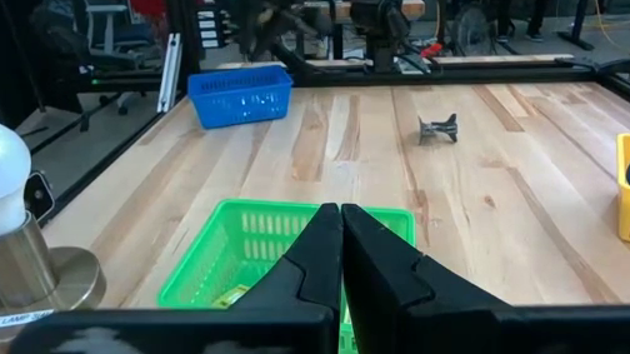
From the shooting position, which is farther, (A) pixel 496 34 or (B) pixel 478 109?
(A) pixel 496 34

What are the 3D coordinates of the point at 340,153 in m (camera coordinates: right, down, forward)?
(0.032, -0.031, 0.518)

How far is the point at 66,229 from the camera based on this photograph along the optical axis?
0.406m

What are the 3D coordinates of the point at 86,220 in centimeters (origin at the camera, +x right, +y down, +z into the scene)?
(-23.6, 4.5, 41.7)

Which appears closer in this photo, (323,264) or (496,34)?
(323,264)

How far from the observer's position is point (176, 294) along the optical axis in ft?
0.863

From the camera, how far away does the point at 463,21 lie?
10.455 feet

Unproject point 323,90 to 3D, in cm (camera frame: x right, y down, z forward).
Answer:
(1.4, -15.5, 72.5)

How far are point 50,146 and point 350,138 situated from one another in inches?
107.63

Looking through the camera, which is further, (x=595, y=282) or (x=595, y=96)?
(x=595, y=96)

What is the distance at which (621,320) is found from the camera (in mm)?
36

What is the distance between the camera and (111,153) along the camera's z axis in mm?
550

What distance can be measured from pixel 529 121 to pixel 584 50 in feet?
11.945

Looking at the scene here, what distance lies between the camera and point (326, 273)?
0.226 feet

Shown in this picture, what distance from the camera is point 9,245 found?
271mm

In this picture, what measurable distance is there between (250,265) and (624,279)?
0.297m

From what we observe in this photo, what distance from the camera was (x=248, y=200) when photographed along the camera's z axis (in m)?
0.334

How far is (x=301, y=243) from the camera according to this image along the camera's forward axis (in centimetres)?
8.1

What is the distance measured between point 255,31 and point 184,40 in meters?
0.269

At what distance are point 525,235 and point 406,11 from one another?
0.480 m

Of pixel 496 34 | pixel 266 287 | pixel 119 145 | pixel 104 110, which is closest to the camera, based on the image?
pixel 266 287

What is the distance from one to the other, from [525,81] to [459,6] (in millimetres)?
3074

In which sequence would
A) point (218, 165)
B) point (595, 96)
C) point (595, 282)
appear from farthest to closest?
point (595, 96) → point (218, 165) → point (595, 282)
